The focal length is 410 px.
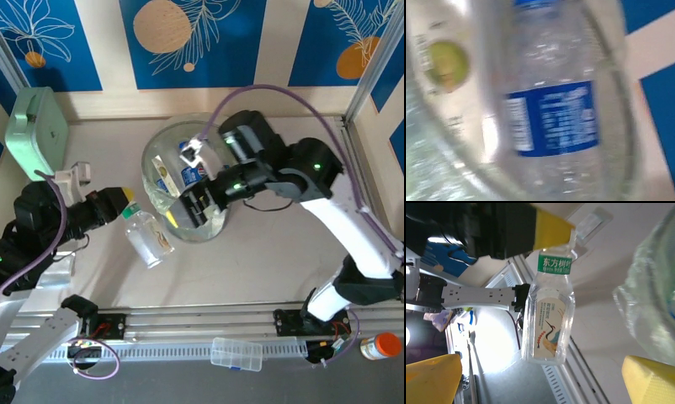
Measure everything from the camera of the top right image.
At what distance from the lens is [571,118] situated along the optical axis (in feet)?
0.802

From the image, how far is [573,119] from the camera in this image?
245mm

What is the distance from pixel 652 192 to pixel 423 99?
76.4cm

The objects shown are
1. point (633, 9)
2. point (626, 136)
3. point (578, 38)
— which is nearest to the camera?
point (578, 38)

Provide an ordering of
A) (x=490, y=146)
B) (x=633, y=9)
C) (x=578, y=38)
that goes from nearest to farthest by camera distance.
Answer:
(x=490, y=146), (x=578, y=38), (x=633, y=9)

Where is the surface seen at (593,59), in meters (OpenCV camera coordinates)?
(0.052, -0.039, 0.403)

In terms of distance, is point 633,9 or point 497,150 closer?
point 497,150

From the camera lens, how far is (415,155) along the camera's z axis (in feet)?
0.578

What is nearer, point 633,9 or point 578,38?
point 578,38

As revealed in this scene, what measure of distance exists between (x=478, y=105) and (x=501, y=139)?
2.8 centimetres

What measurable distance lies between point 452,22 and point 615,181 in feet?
0.564

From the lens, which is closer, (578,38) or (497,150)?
(497,150)

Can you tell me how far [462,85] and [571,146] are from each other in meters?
0.074

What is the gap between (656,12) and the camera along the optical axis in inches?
36.36

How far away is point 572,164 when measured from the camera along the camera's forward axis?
0.810ft

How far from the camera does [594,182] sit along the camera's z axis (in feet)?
0.841

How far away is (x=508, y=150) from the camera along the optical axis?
25.2 centimetres

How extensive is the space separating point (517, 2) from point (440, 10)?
0.065 m

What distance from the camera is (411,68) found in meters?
0.184

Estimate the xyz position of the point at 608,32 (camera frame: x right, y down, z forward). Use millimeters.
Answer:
(66, -66, 400)

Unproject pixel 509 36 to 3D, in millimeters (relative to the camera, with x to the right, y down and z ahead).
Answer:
(-19, -40, 258)

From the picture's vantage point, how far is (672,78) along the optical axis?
875mm

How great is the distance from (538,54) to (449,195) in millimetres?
112
